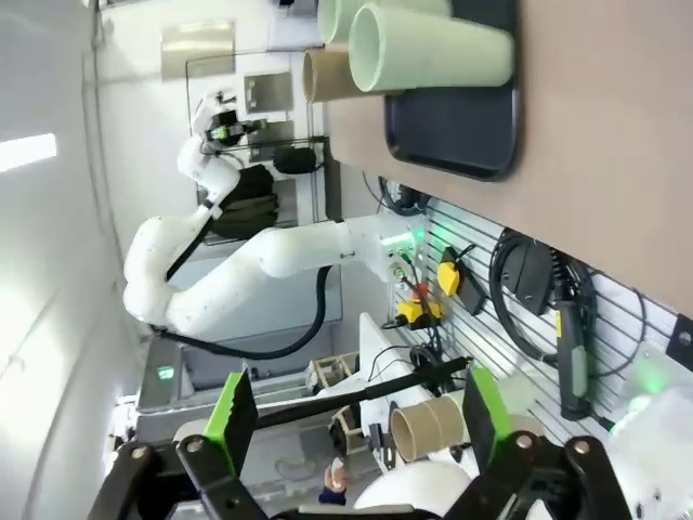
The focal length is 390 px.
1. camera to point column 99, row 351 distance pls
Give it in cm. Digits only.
296.5
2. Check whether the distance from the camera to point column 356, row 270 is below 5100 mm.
Yep
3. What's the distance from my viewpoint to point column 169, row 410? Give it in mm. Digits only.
3255
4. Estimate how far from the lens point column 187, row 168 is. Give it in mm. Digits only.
955
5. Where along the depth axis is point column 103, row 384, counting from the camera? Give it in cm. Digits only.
290.4
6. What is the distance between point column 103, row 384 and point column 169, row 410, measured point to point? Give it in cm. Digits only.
67.7
